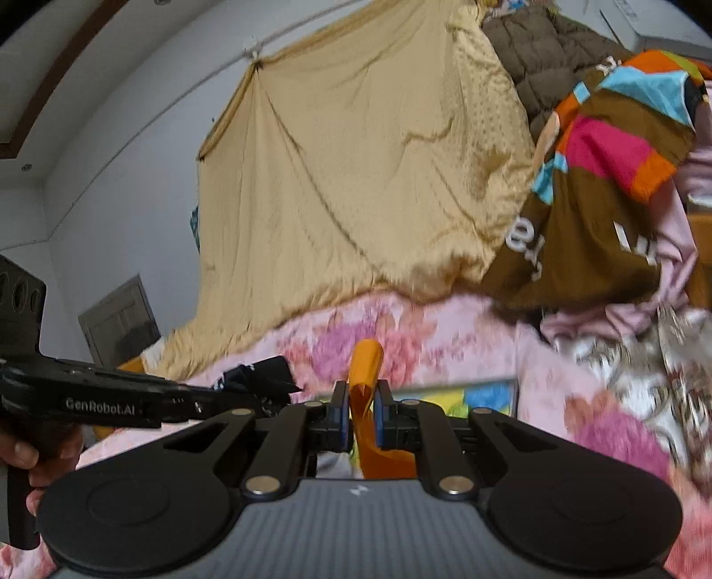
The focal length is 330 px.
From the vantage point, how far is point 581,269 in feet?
1.120

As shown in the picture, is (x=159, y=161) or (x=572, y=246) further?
(x=159, y=161)

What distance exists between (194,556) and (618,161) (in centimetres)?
46.0

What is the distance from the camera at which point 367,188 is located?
0.880 meters

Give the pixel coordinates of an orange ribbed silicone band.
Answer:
(365,370)

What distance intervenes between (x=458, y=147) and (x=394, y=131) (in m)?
0.233

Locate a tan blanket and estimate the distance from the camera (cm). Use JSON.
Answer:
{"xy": [356, 178], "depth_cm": 89.8}

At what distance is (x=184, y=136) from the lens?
121.8cm

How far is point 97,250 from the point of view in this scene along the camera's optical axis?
1.520 m

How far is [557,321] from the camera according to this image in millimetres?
396

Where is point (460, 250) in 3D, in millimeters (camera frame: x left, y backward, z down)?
(-181, -576, -106)

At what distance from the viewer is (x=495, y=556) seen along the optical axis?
0.115 feet

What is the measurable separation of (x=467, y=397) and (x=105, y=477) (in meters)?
0.442

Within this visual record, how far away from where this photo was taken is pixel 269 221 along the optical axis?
92.1 centimetres

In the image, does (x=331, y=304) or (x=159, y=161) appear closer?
(x=331, y=304)

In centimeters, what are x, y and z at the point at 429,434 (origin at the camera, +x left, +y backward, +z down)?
(-1.8, -8.0, 3.3)

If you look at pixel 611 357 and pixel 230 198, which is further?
pixel 230 198

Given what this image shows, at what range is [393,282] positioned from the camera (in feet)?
2.179

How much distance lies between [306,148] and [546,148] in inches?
28.92
